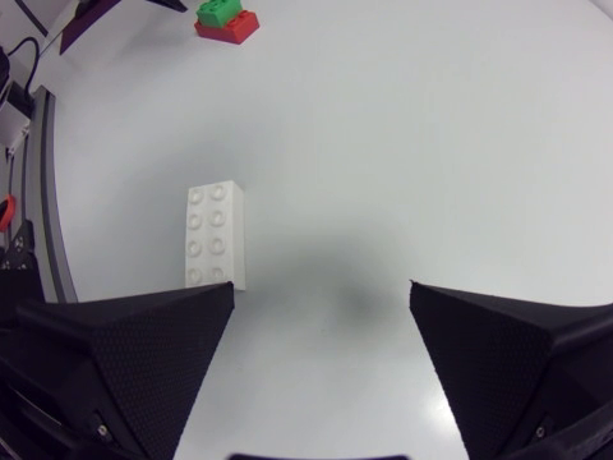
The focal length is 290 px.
1. nearer the camera? the surface at (415, 143) or the surface at (319, 17)
Use a full sentence.
In this photo, of the surface at (415, 143) and the surface at (319, 17), the one closer to the camera is the surface at (415, 143).
2. please estimate depth for the white brick located at (216, 233)
A rough figure will do. Use a full sentence.
In camera coordinates, the white brick located at (216, 233) has a depth of 0.16 metres.
3. how far away is the surface at (406, 283) from the camera in this shot
A rough figure will do. Use a full sentence.
The distance between the lens and the surface at (406, 283) is 0.15 metres.
4. Where along the depth axis is the surface at (399, 203), counting from the camera? A rough figure will do. Use a full sentence.
From where the picture was taken, the surface at (399, 203) is about 0.17 metres away.
5. Distance, the surface at (418, 422) to the white brick located at (216, 233)? A rough figure will do. Use a full sentence.
Measured point to point, the surface at (418, 422) and the white brick located at (216, 233) are 0.16 metres apart.
6. What is the distance between the camera and the surface at (259, 251)? A rough figure will do. Use a full sentence.
The z-distance from the camera to the surface at (259, 251) is 0.17 metres.
